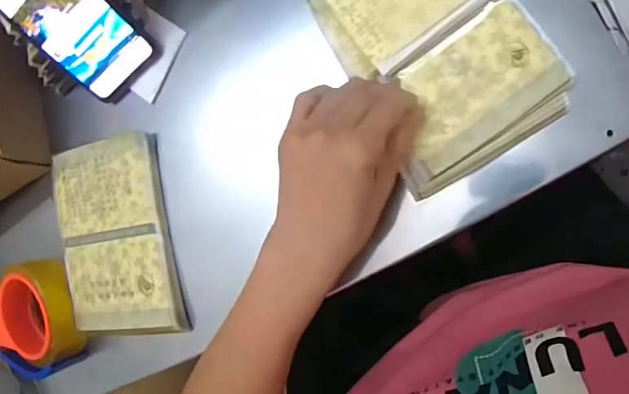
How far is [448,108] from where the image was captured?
33.1 cm

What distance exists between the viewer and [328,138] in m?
0.276

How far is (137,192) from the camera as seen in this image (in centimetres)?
40.6

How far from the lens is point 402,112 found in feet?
1.003

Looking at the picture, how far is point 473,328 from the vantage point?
33.1 centimetres

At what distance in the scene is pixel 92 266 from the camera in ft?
1.399

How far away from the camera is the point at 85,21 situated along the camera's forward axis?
1.181 ft

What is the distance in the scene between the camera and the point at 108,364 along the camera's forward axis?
1.467 ft

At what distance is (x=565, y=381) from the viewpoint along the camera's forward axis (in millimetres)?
231
